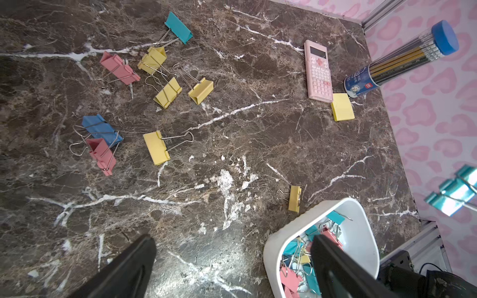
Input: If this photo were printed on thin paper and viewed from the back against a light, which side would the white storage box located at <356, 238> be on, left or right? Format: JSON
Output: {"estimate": "left"}
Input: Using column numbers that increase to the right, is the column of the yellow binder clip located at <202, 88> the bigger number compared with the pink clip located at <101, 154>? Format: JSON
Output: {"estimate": "yes"}
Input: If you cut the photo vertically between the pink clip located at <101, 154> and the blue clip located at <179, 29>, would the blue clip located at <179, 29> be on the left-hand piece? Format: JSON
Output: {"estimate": "no"}
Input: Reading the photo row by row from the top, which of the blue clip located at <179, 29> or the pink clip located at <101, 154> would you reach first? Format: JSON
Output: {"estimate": "the blue clip"}
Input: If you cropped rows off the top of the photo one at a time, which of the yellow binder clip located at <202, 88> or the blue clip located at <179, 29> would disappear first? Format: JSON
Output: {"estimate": "the blue clip"}
